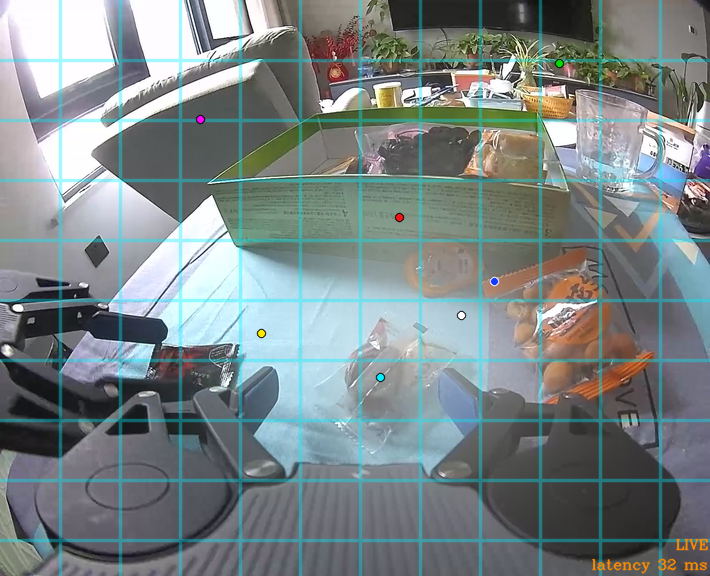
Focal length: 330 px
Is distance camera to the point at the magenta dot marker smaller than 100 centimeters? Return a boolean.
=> true
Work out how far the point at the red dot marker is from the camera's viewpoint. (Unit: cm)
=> 20.8
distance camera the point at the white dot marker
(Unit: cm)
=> 19.1
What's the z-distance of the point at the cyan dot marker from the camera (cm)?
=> 15.2
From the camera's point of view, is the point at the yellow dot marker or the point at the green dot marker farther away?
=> point at the green dot marker
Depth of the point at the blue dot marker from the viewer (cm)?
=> 17.3
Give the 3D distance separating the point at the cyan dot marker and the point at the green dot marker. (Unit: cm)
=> 277.0
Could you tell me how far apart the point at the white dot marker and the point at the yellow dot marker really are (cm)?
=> 12.7
